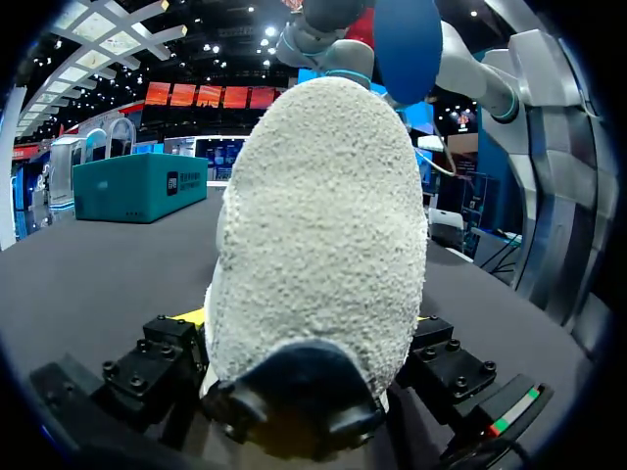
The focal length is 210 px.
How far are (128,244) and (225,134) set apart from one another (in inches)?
211.96

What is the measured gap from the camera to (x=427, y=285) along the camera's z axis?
212mm

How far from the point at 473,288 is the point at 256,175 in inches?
11.55

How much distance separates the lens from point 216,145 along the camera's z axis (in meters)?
4.659

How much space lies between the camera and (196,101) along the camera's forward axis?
399.5 cm

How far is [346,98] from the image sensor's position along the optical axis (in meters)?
0.052

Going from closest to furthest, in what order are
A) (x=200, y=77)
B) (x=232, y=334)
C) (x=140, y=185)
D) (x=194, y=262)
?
(x=232, y=334) → (x=194, y=262) → (x=140, y=185) → (x=200, y=77)

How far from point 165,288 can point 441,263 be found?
1.215 ft

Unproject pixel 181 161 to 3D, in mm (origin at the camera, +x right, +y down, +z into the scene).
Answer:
(-314, -184, 428)

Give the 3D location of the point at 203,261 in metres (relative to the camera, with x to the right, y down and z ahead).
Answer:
(-0.120, 0.032, 0.217)

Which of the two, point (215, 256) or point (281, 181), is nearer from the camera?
point (281, 181)

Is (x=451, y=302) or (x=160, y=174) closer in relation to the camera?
(x=451, y=302)

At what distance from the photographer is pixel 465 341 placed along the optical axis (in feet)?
0.380

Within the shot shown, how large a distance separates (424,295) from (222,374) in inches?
8.28

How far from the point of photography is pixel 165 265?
191mm

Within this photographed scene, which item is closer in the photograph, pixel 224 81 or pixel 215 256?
pixel 215 256

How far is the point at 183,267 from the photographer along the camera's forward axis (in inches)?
7.74

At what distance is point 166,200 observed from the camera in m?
0.379

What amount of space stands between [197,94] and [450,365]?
6.109 m

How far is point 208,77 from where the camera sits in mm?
3786

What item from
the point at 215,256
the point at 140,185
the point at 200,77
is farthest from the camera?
the point at 200,77

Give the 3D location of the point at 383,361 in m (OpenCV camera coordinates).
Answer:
(0.021, 0.035, 0.047)

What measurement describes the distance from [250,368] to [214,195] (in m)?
0.803
